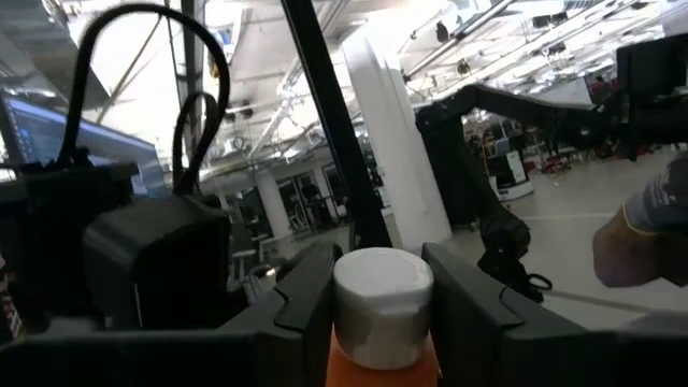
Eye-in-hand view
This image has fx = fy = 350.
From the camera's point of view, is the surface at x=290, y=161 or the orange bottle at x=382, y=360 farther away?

the surface at x=290, y=161

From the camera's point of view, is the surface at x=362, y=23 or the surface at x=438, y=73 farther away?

the surface at x=438, y=73

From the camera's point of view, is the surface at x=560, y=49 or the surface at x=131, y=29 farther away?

the surface at x=560, y=49

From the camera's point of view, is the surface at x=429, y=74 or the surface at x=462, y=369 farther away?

the surface at x=429, y=74

